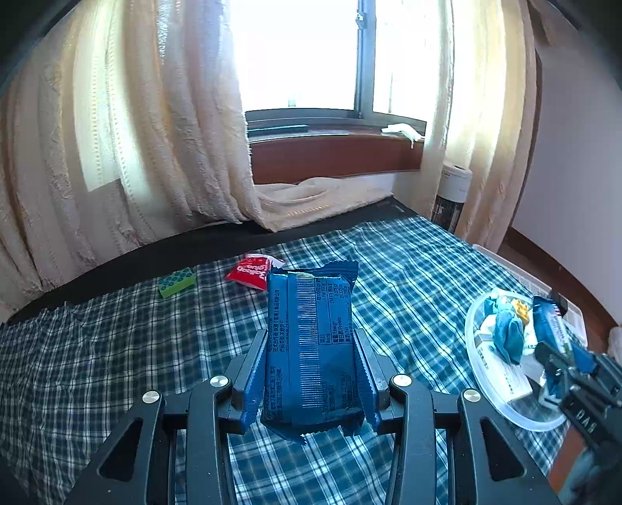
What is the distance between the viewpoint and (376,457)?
16.5 cm

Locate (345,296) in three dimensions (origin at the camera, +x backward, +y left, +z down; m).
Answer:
(-0.121, -0.016, 0.011)

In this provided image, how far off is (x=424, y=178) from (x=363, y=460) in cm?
68.1

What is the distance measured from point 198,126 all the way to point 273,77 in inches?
15.04

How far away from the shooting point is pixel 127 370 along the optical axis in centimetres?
21.5

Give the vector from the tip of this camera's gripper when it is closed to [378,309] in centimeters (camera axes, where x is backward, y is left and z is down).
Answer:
(-17.5, -8.6, 1.1)

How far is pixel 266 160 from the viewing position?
0.44 metres

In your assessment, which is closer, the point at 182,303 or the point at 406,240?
the point at 182,303

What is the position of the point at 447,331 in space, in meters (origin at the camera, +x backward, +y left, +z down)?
(-0.275, -0.177, 0.075)

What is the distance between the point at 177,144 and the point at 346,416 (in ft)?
1.18

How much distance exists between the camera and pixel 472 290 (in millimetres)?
334

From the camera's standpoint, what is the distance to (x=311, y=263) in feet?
1.24

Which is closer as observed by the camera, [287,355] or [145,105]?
[287,355]

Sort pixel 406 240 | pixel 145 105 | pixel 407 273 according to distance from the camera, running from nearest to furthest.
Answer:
pixel 145 105, pixel 407 273, pixel 406 240

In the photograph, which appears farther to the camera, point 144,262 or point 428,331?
point 144,262

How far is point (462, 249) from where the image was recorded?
42.3cm

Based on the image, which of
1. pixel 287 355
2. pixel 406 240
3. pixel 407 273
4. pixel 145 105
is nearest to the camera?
pixel 287 355

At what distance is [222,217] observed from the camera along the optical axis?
381mm

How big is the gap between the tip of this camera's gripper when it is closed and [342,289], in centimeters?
3.2

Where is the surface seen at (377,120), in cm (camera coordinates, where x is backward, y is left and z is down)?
(-61.3, -19.9, -47.5)

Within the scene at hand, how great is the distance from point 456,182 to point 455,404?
686 millimetres

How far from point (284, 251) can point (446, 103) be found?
56.5 cm

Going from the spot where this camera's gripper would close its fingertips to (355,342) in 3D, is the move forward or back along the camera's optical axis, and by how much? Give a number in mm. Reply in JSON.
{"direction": "back", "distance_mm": 28}

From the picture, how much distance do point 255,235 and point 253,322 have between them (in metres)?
0.20

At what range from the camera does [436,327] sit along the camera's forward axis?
28.2cm

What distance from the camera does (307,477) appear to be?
0.504 feet

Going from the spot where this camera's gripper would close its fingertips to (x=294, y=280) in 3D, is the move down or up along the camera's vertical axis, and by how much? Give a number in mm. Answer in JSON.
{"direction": "up", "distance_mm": 32}
